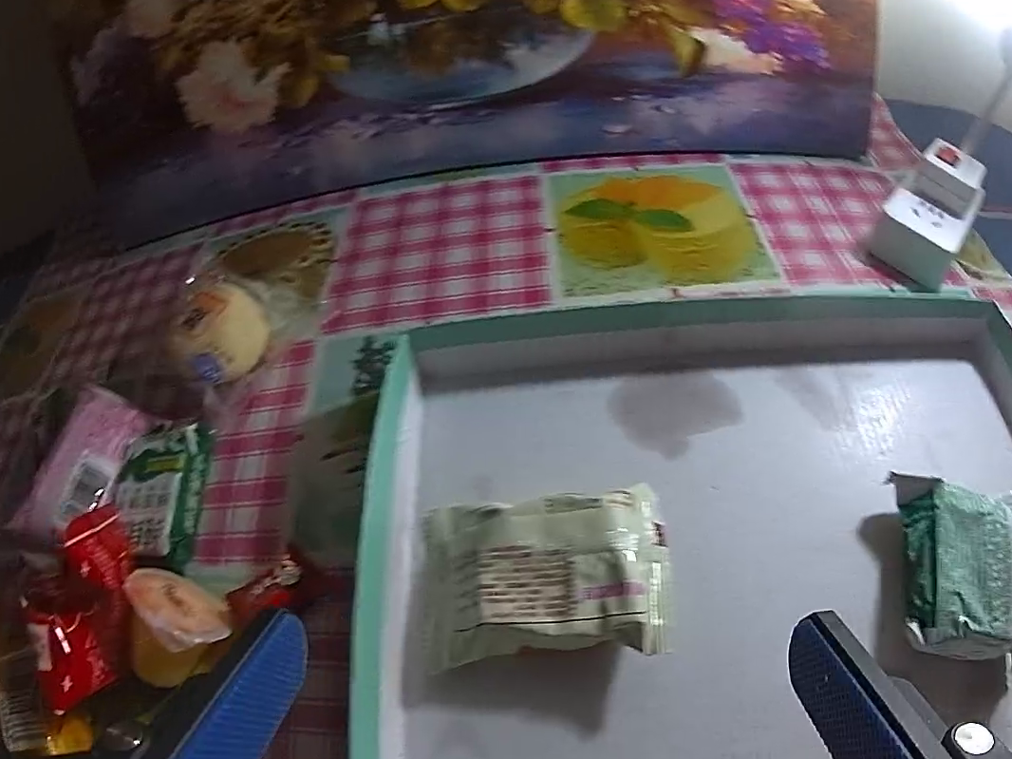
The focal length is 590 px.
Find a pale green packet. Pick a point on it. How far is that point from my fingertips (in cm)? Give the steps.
Where the fingertips would meet: pixel (546, 602), depth ~ 12.9 cm
Pale green packet: pixel (552, 581), depth ~ 18.8 cm
Forward = object depth - fingertip depth = 18.8 - 12.9 = 5.9 cm
Right of the fingertips ~ 0.2 cm
Down from the fingertips ~ 1.0 cm
Straight-line distance = sqrt(forward**2 + right**2 + down**2) = sqrt(5.9**2 + 0.2**2 + 1.0**2) = 6.0 cm
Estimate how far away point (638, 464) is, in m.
0.229
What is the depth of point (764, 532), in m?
0.209
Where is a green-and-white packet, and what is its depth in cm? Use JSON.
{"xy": [160, 484], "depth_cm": 22.2}
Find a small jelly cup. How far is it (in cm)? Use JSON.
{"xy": [176, 607], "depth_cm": 18.8}
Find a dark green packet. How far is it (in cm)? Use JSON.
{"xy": [963, 571], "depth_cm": 16.3}
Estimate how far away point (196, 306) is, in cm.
25.8
